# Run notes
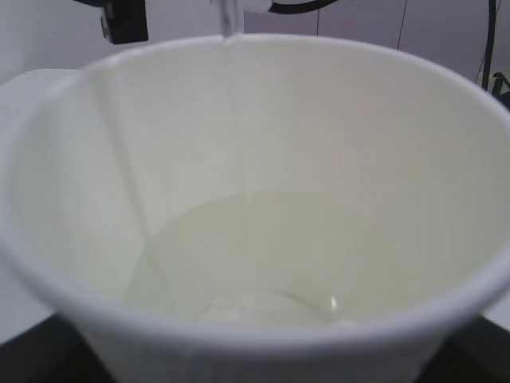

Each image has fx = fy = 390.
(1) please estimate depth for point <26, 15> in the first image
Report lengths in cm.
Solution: about 57.2 centimeters
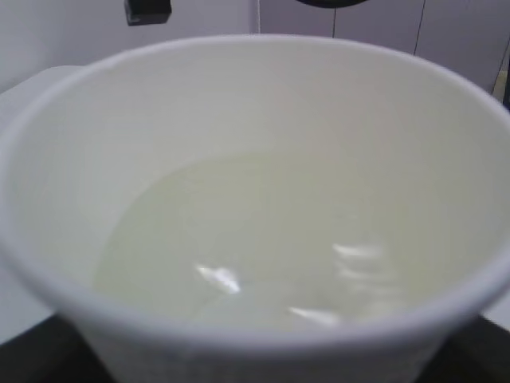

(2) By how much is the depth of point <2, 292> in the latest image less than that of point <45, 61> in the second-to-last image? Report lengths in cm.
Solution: 36.6 centimeters
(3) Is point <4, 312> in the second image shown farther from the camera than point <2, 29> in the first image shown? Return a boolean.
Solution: false
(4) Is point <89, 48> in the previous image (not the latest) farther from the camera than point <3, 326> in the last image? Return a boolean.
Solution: true
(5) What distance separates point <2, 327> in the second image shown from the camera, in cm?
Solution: about 22.8 centimeters
